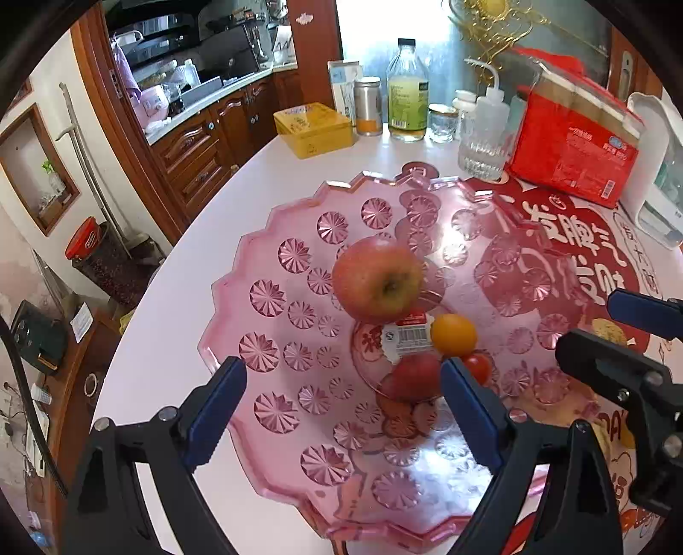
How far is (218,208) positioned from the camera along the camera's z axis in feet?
1.108

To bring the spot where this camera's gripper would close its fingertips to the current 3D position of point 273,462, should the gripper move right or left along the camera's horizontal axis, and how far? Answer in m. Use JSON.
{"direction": "left", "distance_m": 0.033}

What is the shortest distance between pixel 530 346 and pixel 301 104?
2.042 meters

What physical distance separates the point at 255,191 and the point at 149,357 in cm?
26.5

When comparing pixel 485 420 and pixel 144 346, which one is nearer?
pixel 485 420

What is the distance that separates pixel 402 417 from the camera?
0.168m

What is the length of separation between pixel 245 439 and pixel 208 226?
0.950 ft

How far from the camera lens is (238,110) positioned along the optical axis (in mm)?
1207

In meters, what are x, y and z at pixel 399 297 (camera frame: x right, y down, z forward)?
(0.041, 0.005, 0.178)

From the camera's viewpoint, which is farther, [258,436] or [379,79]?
[379,79]

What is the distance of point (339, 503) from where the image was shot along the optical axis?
0.094m

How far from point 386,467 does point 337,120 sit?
1.516 ft

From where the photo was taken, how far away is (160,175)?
31.16 inches

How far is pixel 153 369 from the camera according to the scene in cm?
20.6

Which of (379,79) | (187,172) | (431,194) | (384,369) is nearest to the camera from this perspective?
(384,369)

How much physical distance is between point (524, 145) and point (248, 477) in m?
0.477

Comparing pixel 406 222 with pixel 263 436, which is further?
pixel 406 222

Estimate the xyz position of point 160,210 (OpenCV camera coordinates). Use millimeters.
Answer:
(-735, -324, 856)

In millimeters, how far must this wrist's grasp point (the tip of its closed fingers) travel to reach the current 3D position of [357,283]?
58

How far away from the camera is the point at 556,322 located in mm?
145

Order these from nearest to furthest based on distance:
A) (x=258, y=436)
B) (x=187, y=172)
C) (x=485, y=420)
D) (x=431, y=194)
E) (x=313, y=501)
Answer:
(x=485, y=420) < (x=313, y=501) < (x=258, y=436) < (x=431, y=194) < (x=187, y=172)

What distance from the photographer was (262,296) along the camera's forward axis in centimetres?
18.4

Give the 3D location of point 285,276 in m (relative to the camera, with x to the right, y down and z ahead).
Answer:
(-0.042, -0.011, 0.200)

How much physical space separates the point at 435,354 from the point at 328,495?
0.119 m

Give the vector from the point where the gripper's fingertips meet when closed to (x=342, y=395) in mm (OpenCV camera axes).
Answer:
(2, 39, 41)

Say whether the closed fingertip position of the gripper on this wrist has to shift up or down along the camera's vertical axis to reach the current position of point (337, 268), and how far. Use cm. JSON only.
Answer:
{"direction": "up", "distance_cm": 5.0}

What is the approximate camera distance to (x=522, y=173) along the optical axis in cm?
31.4
